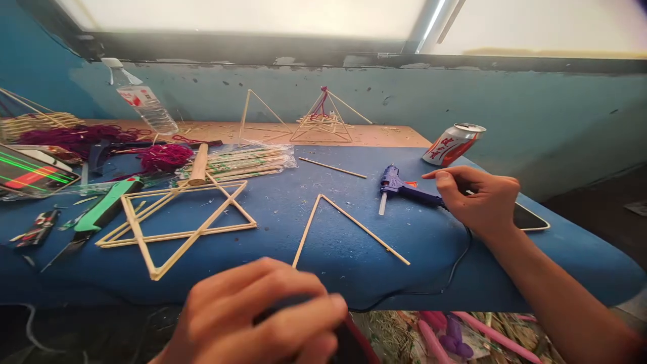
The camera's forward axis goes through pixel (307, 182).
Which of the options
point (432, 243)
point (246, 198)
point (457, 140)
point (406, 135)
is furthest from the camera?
point (406, 135)

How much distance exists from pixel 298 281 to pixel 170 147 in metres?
0.412

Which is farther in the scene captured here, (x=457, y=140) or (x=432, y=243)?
(x=457, y=140)

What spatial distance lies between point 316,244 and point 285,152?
275 mm

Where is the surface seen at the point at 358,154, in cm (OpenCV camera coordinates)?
(13.6, -9.8, 42.7)

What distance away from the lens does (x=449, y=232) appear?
240 millimetres

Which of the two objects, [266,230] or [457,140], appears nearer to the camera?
[266,230]

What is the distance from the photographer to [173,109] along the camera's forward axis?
0.587 m

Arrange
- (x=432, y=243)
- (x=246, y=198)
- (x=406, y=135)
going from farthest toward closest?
(x=406, y=135) → (x=246, y=198) → (x=432, y=243)

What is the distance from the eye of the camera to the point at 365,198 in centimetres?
29.9

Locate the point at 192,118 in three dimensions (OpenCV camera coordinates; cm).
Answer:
(-44.2, -32.7, 62.0)

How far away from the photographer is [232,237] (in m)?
0.228

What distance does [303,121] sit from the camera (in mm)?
467

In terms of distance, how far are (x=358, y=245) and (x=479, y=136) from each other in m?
0.368

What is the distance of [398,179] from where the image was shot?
0.314 m

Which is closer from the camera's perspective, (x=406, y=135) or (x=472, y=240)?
(x=472, y=240)

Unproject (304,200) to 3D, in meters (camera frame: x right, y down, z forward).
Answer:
(-0.005, 0.045, 0.289)

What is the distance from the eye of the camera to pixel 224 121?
0.628m

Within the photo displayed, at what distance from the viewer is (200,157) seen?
343mm

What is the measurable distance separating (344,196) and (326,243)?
0.395ft

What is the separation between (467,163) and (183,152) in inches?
27.02

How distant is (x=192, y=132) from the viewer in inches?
20.46

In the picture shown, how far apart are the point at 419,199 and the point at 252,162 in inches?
13.85
